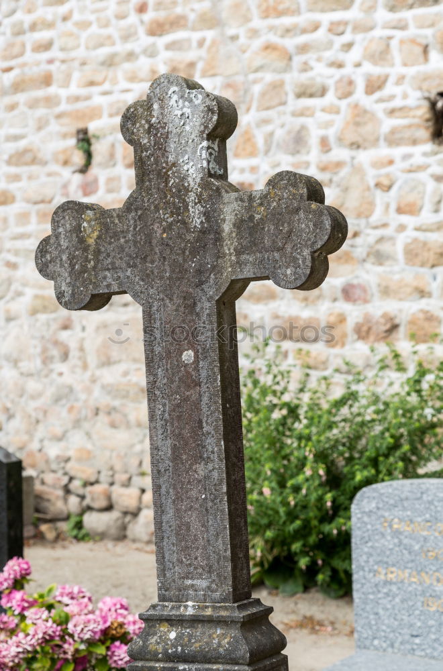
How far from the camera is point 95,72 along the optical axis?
664 cm

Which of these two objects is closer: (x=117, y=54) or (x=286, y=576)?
(x=286, y=576)

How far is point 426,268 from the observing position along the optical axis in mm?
5422

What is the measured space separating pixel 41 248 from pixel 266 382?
10.1ft

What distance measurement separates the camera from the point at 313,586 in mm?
5133

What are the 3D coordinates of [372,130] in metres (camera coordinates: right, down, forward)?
(0.90, -1.22, 5.62)

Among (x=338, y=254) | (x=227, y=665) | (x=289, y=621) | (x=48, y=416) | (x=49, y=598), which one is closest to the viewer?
(x=227, y=665)

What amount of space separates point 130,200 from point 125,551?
13.2 ft

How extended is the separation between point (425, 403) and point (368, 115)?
1.80m

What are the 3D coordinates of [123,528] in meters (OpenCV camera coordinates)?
(-0.67, 1.32, 6.44)

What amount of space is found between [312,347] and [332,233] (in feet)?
11.2

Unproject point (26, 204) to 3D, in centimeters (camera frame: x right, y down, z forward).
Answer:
(-142, -95, 688)

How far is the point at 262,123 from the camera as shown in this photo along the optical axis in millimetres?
5961

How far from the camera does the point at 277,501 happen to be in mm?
4859

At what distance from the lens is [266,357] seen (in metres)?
5.83

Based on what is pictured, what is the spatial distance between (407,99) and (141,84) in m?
1.90

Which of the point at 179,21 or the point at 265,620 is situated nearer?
the point at 265,620

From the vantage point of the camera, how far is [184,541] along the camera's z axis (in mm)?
2496

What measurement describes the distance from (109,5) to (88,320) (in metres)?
2.20

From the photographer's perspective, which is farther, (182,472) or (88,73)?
(88,73)

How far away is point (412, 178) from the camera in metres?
5.49

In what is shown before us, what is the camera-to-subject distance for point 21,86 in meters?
6.94

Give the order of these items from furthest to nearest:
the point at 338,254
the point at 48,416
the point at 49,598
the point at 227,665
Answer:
the point at 48,416, the point at 338,254, the point at 49,598, the point at 227,665
